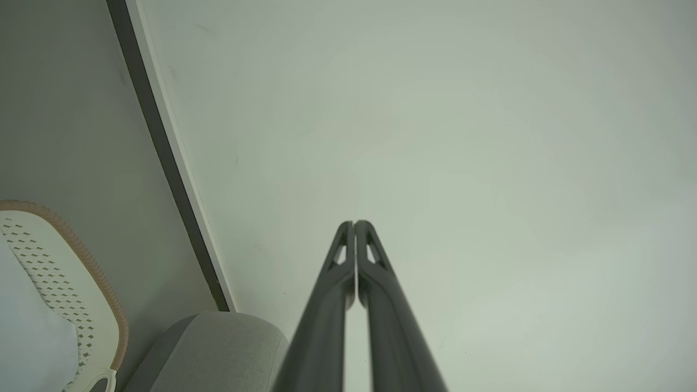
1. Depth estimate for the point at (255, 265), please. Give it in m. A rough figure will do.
0.85 meters
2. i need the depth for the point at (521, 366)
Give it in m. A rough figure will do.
1.07 meters
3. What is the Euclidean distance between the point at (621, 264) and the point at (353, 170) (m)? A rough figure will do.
0.88 meters
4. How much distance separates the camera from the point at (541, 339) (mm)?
979 millimeters
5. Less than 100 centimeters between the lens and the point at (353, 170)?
yes
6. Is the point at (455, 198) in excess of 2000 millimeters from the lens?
no
